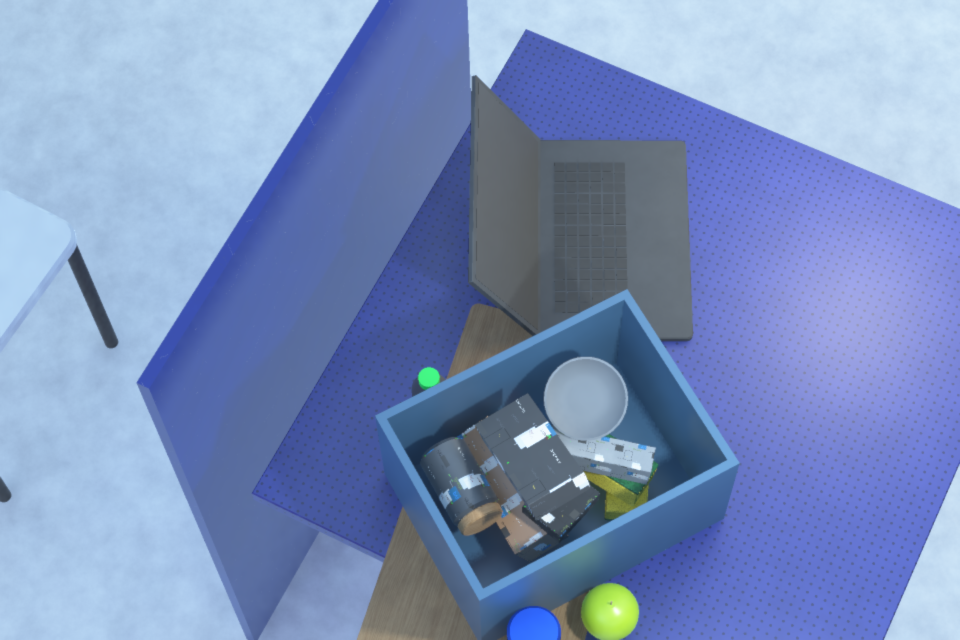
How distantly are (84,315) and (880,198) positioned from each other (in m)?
1.742

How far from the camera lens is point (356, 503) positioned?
2.873m

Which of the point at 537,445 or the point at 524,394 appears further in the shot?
the point at 524,394

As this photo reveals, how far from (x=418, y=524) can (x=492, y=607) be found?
0.216m

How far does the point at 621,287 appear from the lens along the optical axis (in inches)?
118.20

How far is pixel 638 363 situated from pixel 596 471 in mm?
178

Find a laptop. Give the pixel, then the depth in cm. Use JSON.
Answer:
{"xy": [576, 222], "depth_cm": 305.2}

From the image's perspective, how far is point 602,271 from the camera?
301.6 cm

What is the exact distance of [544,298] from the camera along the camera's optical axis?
2997 millimetres

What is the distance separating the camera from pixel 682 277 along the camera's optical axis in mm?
3009

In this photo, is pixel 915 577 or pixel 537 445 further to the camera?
pixel 915 577

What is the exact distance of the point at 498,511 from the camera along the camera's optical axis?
2740 millimetres

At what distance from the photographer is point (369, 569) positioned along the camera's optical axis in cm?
379.5

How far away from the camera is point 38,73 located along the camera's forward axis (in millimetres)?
4297

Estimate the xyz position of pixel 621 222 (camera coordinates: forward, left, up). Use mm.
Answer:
(3051, -220, 151)

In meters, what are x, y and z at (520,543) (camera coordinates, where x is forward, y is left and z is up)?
(2.761, -0.057, -0.314)

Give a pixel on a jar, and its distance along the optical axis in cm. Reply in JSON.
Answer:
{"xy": [461, 485], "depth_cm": 273.6}

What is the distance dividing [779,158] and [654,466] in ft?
1.966

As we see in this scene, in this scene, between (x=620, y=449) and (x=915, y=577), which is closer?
(x=620, y=449)
